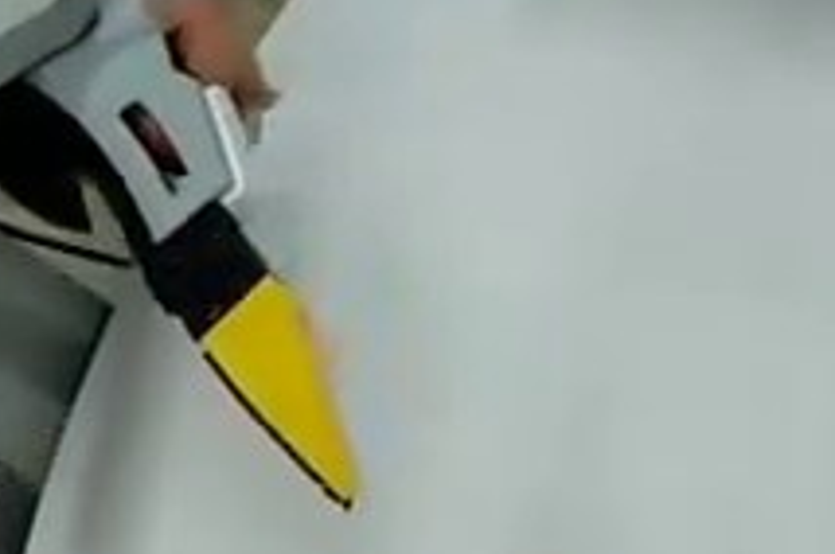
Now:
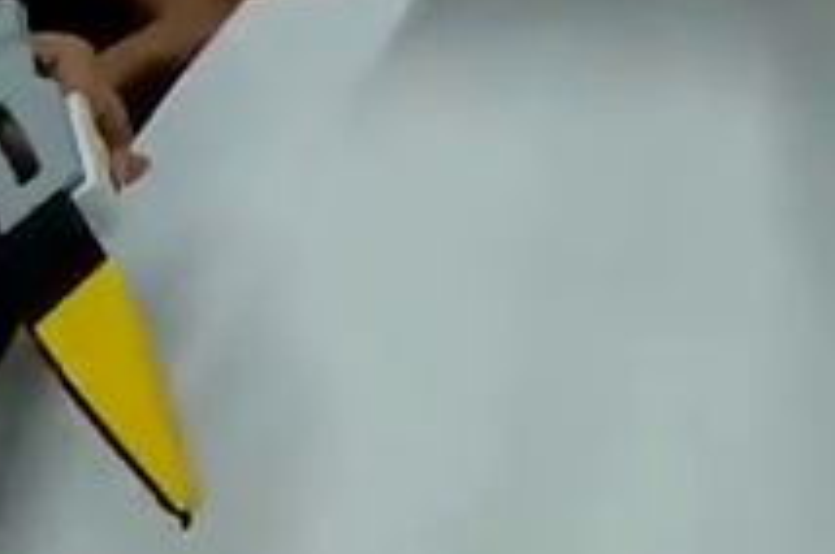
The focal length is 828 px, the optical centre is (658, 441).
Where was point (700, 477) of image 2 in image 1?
[769, 481]
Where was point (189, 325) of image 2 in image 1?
[326, 250]
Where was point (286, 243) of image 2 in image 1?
[423, 176]
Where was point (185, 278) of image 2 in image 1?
[319, 197]
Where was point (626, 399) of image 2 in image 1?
[719, 396]
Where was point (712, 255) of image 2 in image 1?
[818, 259]
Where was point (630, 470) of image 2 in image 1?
[712, 464]
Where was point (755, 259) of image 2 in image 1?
out of view
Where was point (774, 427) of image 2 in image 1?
out of view
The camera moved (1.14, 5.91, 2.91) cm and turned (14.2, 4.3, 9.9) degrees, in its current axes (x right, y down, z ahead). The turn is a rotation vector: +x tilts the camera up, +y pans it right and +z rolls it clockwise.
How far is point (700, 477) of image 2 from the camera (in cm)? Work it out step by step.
In image 1: (769, 481)
Lens distortion: small
Without the rotation = (769, 481) rotated by (-14.2, -4.3, -9.9) degrees = (733, 676)
Disparity in y = 676 - 477 = 199 px
Pixels from centre = 676 - 441 = 235 px
Depth = (focal length · move down - pixels from centre · move ahead) / disparity = (828 · 5.91 - 235 · 2.91) / 199 = (4893.48 - 683.85) / 199 = 4209.63 / 199 = 21.2 cm
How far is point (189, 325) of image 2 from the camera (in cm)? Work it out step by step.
In image 1: (326, 250)
Lens distortion: too large to triangulate
Estimated depth ≈ 23.3 cm
